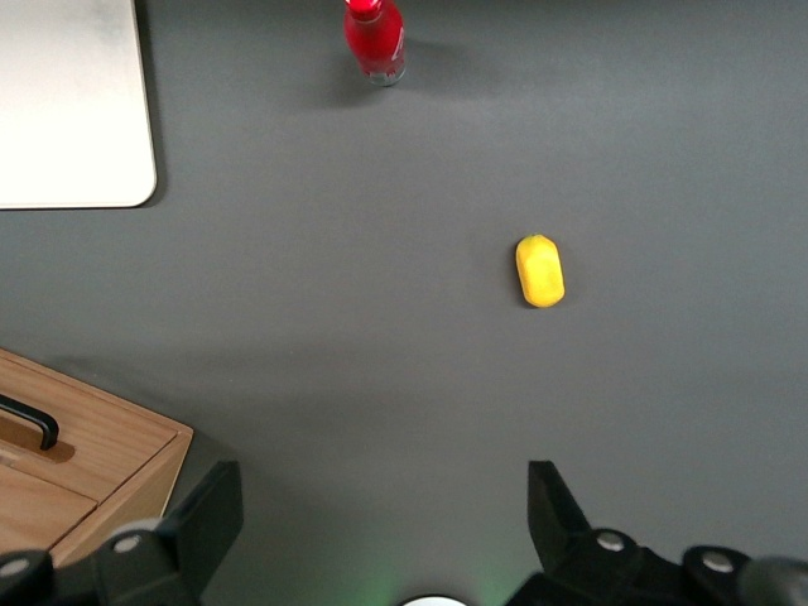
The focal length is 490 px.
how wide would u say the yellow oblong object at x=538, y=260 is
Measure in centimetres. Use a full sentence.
The real-world width of the yellow oblong object at x=538, y=260 is close to 4.5 cm.
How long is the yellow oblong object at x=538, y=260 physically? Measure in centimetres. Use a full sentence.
Based on the photo, the length of the yellow oblong object at x=538, y=260 is estimated at 8.2 cm.
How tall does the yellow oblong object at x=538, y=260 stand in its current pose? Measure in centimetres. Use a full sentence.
The yellow oblong object at x=538, y=260 stands 3.6 cm high.
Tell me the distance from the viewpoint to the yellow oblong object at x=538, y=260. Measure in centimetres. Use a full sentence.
The z-distance from the camera to the yellow oblong object at x=538, y=260 is 53.1 cm.
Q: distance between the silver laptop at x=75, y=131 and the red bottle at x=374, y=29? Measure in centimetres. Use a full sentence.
The silver laptop at x=75, y=131 and the red bottle at x=374, y=29 sit about 38.1 cm from each other.
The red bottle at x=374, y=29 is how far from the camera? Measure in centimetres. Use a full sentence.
In camera coordinates, the red bottle at x=374, y=29 has a depth of 38.6 cm.
